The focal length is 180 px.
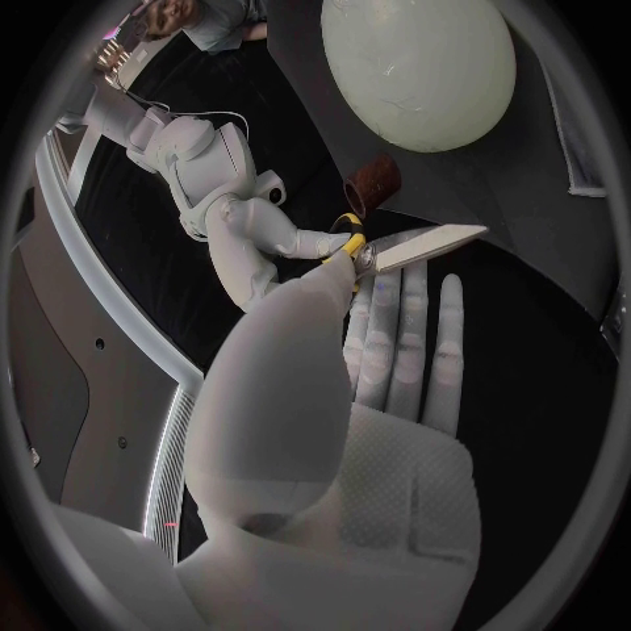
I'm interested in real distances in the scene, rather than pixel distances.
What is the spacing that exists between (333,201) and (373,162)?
871 mm

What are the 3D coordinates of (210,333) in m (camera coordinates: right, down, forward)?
(-0.964, 0.140, 1.462)

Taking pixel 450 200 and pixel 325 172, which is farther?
pixel 325 172

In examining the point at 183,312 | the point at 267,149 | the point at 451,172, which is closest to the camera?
the point at 451,172

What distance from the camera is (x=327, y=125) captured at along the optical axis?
456 mm

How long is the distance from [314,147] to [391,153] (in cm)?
91.7

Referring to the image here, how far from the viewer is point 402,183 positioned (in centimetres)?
32.4

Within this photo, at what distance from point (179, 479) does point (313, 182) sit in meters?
1.996

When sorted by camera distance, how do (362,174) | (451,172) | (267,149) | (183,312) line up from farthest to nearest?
(183,312)
(267,149)
(362,174)
(451,172)

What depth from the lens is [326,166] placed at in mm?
1043

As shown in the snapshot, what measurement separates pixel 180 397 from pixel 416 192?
6.224 feet

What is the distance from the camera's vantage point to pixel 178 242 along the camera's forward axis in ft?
3.630

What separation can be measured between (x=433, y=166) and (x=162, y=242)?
5.467 feet

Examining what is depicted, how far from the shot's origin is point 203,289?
130.0cm

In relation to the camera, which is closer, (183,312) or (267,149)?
(267,149)

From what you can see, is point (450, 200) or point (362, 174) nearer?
point (450, 200)

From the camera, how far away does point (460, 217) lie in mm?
222

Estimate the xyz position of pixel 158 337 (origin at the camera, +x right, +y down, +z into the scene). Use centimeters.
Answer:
(-143.5, 16.9, 124.2)

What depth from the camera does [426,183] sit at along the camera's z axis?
26.0 cm

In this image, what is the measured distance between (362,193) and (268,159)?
3.178ft

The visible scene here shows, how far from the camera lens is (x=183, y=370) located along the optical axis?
137.7 cm

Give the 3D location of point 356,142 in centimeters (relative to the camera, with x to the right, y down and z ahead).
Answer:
(10.7, -36.8, 39.1)

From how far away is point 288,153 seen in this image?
0.976 m
